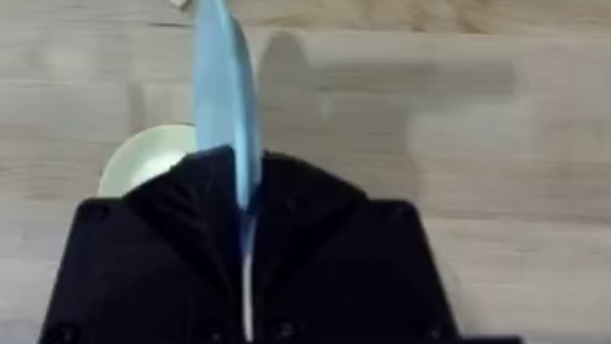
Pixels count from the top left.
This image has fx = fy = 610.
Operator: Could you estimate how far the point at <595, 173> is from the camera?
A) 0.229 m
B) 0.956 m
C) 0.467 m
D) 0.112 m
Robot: C
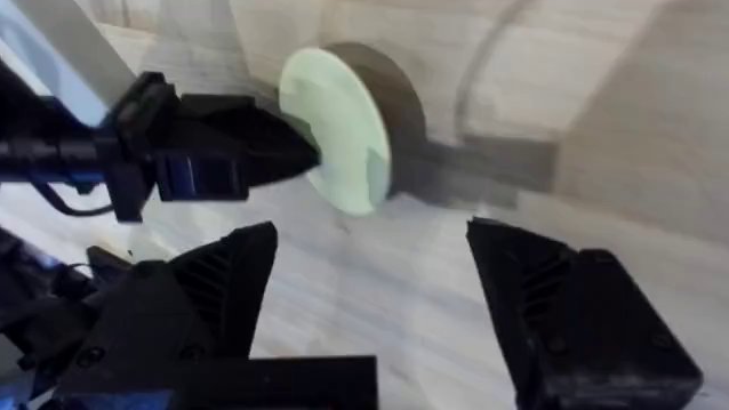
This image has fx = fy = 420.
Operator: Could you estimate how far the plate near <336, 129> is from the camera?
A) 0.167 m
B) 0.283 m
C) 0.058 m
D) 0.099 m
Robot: B
